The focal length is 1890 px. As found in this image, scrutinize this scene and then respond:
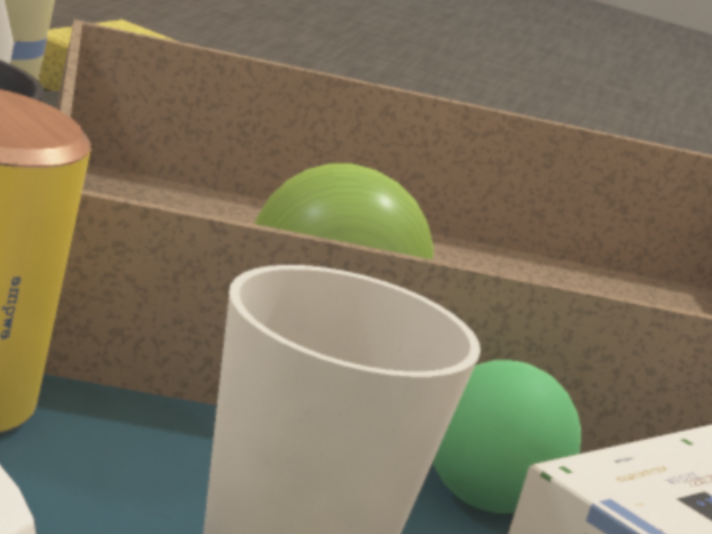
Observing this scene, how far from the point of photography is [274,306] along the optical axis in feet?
2.022

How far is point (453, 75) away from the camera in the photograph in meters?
1.370

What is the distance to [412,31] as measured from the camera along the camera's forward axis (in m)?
1.477

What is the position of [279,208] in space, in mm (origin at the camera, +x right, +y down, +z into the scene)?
(-32, -24, 788)

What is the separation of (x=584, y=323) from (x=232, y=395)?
20.9 centimetres

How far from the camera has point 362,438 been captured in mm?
564

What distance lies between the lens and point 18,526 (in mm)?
584

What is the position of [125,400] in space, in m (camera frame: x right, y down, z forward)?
(-0.088, 0.051, 0.724)

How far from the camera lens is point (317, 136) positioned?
973 mm

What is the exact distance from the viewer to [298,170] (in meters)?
0.979

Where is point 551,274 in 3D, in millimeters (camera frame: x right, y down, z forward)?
(101, 4, 985)

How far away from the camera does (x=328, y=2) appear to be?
59.12 inches

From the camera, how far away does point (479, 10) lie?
162.1 cm
